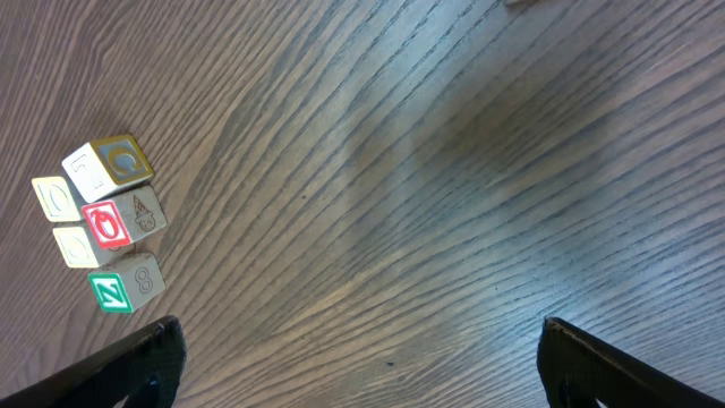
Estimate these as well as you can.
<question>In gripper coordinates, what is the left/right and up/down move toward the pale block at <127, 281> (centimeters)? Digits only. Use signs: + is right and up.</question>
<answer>(-16, -8)</answer>
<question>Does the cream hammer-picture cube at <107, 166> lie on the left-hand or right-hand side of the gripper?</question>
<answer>left</answer>
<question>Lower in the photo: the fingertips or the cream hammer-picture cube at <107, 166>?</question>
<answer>the fingertips</answer>
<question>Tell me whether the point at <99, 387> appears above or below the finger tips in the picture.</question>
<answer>below</answer>
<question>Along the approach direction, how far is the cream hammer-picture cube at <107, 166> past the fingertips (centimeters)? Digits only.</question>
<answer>13</answer>
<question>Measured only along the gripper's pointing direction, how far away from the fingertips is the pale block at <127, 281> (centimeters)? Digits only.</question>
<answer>13</answer>
